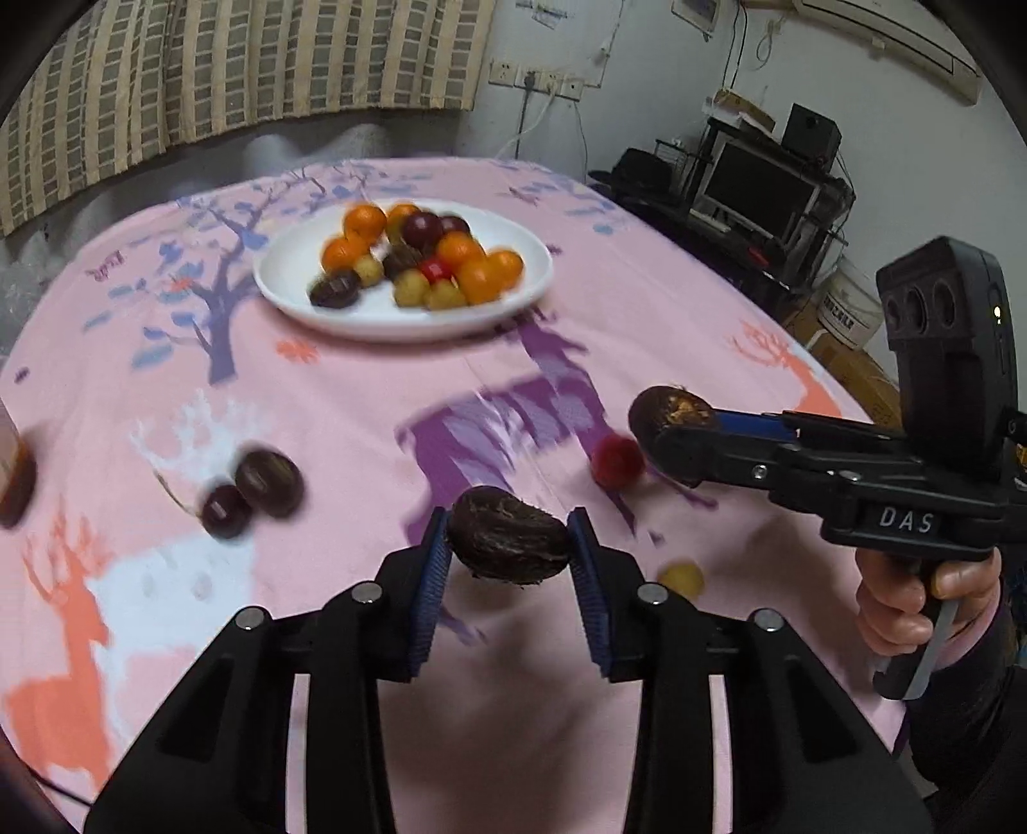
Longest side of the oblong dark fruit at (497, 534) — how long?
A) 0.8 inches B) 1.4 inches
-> B)
